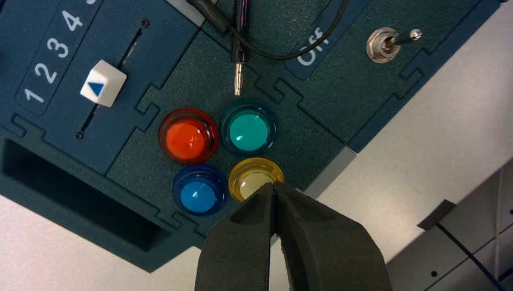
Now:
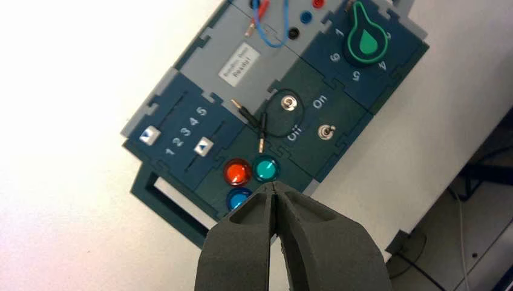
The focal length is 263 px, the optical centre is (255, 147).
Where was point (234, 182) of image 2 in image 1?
[183, 157]
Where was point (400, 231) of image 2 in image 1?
[444, 202]
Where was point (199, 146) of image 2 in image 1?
[90, 85]
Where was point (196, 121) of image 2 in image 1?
[79, 21]
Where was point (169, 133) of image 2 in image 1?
[21, 51]
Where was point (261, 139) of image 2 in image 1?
[238, 63]
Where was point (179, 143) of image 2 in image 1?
[49, 77]
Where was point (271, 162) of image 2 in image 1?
[261, 116]
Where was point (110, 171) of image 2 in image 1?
out of view
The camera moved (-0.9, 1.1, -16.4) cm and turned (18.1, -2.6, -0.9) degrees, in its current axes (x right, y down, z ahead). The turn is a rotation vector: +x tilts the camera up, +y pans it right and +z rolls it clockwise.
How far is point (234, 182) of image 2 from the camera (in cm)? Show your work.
Same point in image 1: (183, 157)
Lens distortion: small
With the camera's turn undone = (183, 157) rotated by (-18.1, 2.6, 0.9) degrees = (191, 242)
Parallax in y = 242 - 182 = 60 px
Pixels from centre = 242 - 147 = 95 px
Depth = (focal length * move down - pixels from centre * move ahead) / parallax = (263 * 1.1 - 95 * (-16.4)) / 60 = (289.3 - (-1558)) / 60 = 1847.3 / 60 = 30.8 cm
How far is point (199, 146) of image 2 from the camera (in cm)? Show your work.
Same point in image 1: (90, 85)
Lens distortion: small
With the camera's turn undone = (90, 85) rotated by (-18.1, 2.6, 0.9) degrees = (110, 167)
Parallax in x = 110 - 199 = -89 px
Pixels from centre = 110 - 255 = -145 px
Depth = (focal length * move right - pixels from centre * move ahead) / parallax = (263 * (-0.9) - (-145) * (-16.4)) / (-89) = (-236.7 - 2378) / (-89) = -2614.7 / (-89) = 29.4 cm
